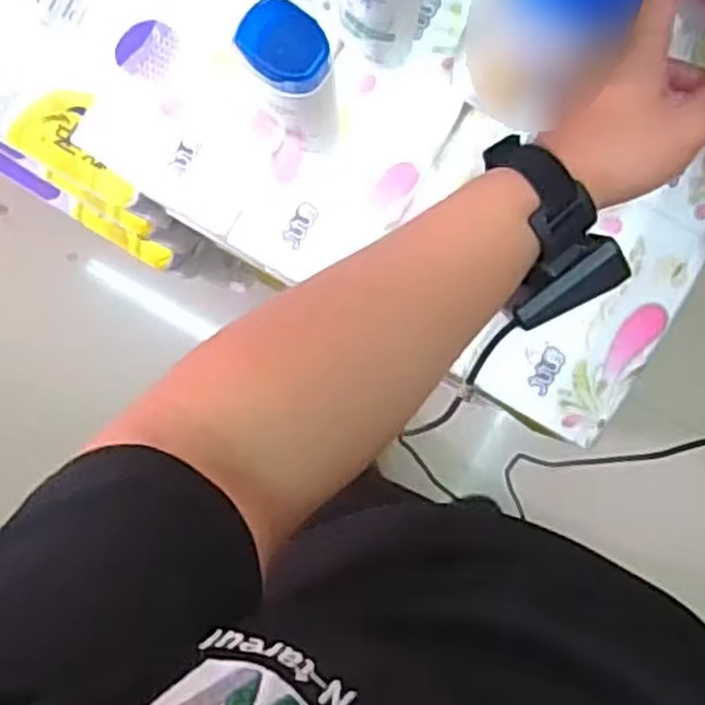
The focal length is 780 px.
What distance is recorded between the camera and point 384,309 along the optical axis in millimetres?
378

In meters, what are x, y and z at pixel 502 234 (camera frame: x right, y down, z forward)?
(0.076, -0.061, 0.404)

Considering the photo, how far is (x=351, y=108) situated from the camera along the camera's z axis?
496mm

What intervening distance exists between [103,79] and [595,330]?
1.288 ft

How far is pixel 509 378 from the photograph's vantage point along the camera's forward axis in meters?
0.51

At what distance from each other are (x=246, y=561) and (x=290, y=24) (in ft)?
0.75

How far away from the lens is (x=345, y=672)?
0.860 ft

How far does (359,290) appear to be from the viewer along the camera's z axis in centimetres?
37.3

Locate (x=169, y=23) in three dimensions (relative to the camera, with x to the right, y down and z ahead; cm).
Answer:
(-13.5, -24.5, 55.5)

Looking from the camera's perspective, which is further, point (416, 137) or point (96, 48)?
point (96, 48)

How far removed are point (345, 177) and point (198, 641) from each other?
32.5 centimetres

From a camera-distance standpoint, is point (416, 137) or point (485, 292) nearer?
point (485, 292)

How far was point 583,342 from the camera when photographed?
0.51 m

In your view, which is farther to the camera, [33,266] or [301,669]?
[33,266]

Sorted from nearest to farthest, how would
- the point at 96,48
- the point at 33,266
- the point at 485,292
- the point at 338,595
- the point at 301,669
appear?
1. the point at 301,669
2. the point at 338,595
3. the point at 485,292
4. the point at 96,48
5. the point at 33,266

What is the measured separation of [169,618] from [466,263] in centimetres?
22.6

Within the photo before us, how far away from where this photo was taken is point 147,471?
0.968 feet

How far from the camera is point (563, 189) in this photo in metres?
0.41

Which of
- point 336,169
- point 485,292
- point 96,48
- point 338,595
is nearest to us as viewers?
point 338,595

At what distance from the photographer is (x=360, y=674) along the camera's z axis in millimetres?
262

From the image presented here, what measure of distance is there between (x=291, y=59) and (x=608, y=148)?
17.1 centimetres

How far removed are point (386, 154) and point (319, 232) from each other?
6.6 cm

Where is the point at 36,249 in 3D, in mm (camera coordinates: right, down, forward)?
(-574, -186, 1368)
